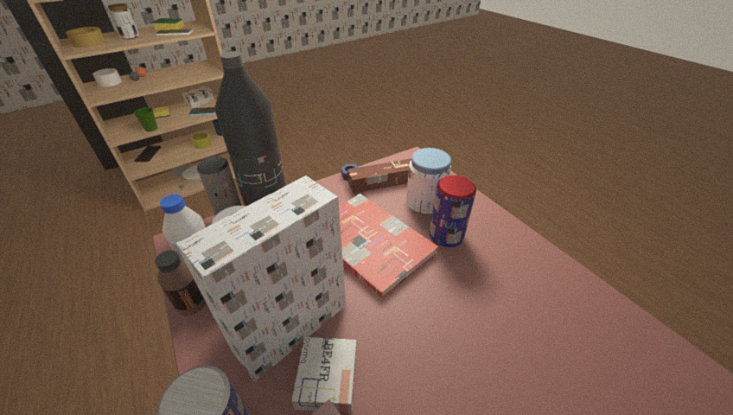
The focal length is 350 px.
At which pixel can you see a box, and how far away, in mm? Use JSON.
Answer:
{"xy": [271, 271], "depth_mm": 380}

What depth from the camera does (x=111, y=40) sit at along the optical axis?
4.711 feet

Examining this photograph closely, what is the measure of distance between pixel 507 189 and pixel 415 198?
4.496 feet

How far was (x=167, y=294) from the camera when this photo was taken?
1.646 feet

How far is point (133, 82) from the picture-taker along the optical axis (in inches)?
61.89

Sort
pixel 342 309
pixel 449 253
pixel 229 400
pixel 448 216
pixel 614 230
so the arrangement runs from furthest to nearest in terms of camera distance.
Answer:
pixel 614 230
pixel 449 253
pixel 448 216
pixel 342 309
pixel 229 400

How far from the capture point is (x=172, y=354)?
46.90 inches

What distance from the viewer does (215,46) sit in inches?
62.62

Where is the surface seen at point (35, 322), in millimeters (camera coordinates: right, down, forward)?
(-1230, 425, 1286)

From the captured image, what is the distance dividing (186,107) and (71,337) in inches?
44.79

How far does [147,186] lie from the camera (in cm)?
189.7

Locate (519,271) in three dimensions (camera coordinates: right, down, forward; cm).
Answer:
(26.4, 11.0, 59.9)

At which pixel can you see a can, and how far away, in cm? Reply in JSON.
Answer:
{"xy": [219, 183], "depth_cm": 61.5}

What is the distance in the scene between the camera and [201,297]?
0.54 metres

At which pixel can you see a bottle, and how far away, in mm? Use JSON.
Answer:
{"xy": [179, 284], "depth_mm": 490}

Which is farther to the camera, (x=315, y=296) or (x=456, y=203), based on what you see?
(x=456, y=203)

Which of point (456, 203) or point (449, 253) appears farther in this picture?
point (449, 253)

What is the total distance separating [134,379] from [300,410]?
1.01 metres

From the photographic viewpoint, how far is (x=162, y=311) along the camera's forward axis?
1.32m

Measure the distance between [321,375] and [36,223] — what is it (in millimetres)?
2001
